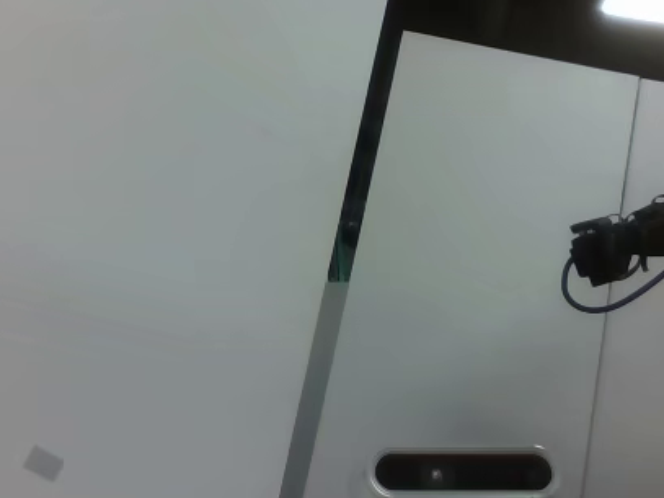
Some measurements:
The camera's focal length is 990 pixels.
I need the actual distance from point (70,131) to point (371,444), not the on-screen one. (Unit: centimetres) 65.6 centimetres
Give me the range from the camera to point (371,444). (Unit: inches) 52.7 inches
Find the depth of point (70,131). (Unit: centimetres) 87.6 centimetres
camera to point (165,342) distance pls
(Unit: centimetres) 83.7 centimetres
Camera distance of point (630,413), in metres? 1.381 metres
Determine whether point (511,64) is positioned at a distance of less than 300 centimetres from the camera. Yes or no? yes
